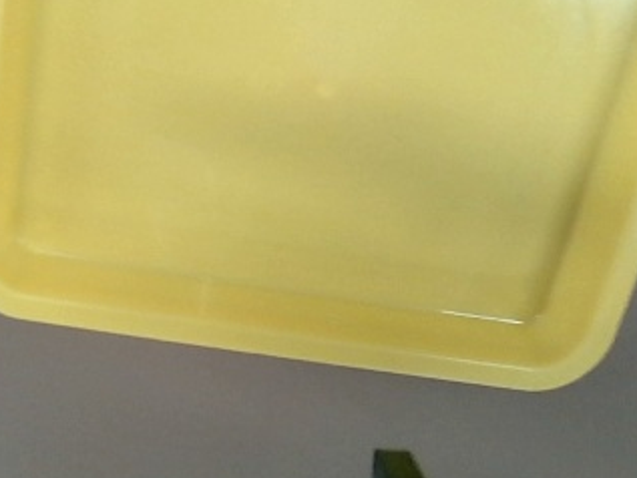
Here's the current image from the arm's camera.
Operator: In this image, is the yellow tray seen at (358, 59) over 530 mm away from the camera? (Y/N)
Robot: N
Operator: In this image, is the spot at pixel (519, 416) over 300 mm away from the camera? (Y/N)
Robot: Y
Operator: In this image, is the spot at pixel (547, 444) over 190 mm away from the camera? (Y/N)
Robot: Y
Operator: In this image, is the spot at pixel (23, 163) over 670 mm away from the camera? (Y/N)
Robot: N
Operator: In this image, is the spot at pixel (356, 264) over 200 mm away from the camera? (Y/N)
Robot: Y
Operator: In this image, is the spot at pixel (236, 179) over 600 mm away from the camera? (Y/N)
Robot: N
